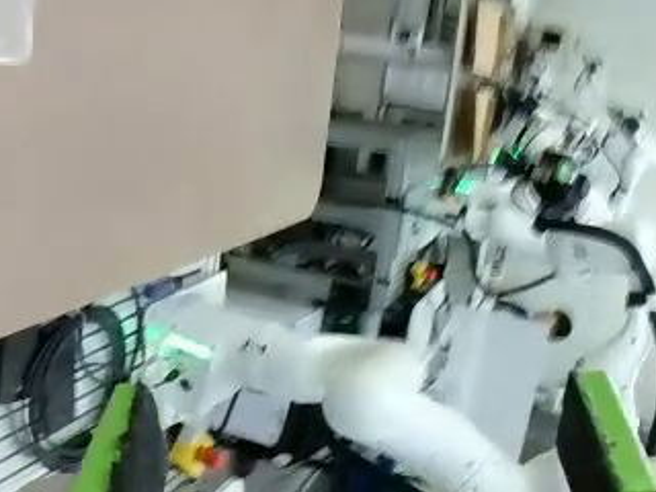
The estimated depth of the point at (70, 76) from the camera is 62.2 cm.
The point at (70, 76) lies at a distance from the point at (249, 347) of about 58.1 cm.
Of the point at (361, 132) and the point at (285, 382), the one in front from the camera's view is the point at (285, 382).
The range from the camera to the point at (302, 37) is 104.9 cm.
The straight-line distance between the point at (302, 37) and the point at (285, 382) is 50.3 cm.
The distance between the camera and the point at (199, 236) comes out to 90.1 cm.
